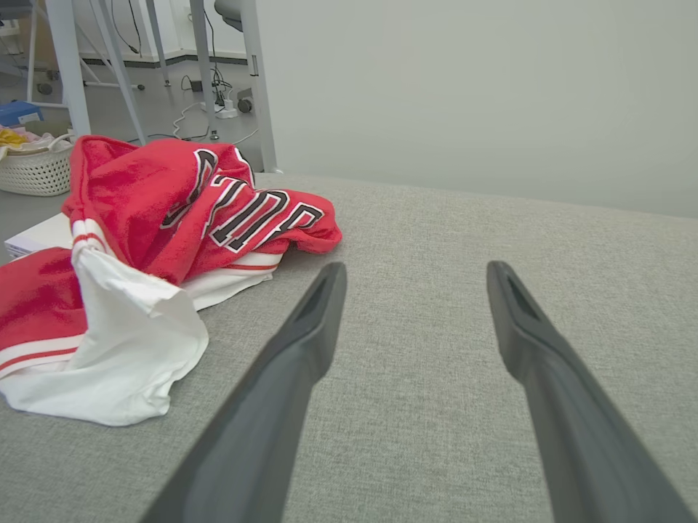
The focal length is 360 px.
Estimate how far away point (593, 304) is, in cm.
28.2
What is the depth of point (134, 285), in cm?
17.5
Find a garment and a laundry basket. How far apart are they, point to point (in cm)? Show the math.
Garment: at (96, 335), depth ~ 19.0 cm
Laundry basket: at (31, 173), depth ~ 96.6 cm
Difference in the image plane ~ 92.5 cm
Depth difference = 96.6 - 19.0 = 77.6 cm
Straight-line distance = sqrt(difference in the image plane**2 + depth difference**2) = sqrt(92.5**2 + 77.6**2) = 120.7 cm
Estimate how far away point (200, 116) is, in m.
1.76
